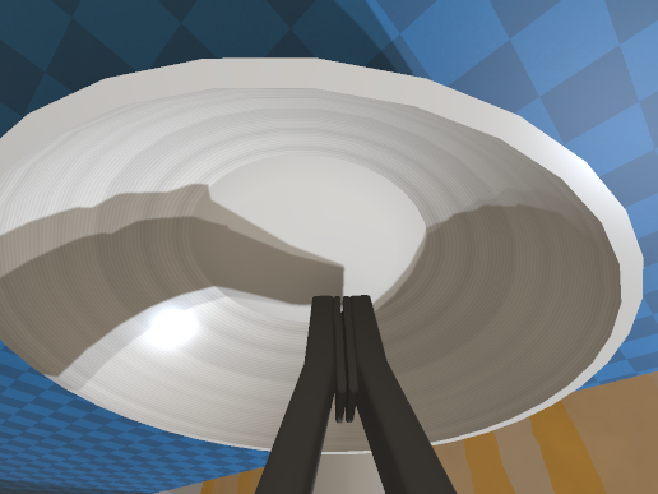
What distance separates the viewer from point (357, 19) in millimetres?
63

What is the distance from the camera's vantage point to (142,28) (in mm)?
65

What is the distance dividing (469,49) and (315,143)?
0.117ft

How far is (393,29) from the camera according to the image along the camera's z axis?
0.064 m

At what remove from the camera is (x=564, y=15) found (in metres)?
0.062

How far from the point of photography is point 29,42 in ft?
0.220

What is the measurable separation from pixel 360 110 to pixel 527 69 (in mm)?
41

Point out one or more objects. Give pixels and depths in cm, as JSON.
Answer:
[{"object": "bowl", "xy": [277, 213], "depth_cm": 9.2}]

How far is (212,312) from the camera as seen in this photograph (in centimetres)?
11.9

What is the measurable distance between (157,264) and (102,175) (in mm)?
40

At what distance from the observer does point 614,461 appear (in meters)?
0.415

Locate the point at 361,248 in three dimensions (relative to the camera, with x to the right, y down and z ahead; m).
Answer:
(0.009, 0.000, 0.101)

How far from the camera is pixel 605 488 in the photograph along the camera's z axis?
0.409m

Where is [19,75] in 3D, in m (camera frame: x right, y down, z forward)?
(-0.067, -0.037, 0.072)
